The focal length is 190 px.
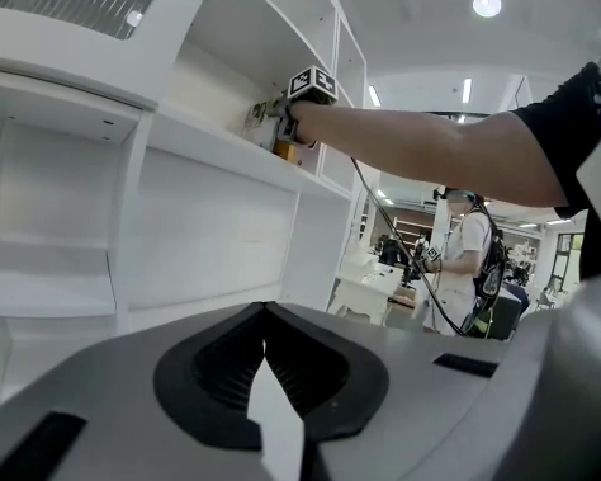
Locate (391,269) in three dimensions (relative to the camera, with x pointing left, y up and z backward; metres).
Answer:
(-0.937, -0.313, -1.983)

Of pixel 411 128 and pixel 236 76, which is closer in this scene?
pixel 411 128

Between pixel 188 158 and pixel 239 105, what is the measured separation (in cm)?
24.3

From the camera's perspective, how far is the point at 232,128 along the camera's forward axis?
492mm

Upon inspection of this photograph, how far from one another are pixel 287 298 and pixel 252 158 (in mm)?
724

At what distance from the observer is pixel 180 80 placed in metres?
0.314

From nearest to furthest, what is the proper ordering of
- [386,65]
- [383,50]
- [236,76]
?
[236,76] < [383,50] < [386,65]

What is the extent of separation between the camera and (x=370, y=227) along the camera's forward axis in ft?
7.187

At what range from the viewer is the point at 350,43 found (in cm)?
53.9

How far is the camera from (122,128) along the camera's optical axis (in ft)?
0.532

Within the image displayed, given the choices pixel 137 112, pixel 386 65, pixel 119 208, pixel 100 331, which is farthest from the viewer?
pixel 386 65

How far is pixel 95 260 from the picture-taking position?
0.767 feet

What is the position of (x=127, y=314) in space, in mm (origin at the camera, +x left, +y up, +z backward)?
(224, -111, -191)

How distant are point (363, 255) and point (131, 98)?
6.219ft

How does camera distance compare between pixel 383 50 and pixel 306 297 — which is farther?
pixel 383 50

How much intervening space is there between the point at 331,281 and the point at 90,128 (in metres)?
0.857

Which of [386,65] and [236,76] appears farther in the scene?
[386,65]

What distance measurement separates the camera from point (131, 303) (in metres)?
0.381

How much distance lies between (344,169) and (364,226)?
146.5cm

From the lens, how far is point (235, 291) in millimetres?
688

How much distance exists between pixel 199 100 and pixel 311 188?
434 millimetres

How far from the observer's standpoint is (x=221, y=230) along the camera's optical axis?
1.868 feet

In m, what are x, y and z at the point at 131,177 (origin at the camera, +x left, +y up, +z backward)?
(0.191, 0.067, -0.157)
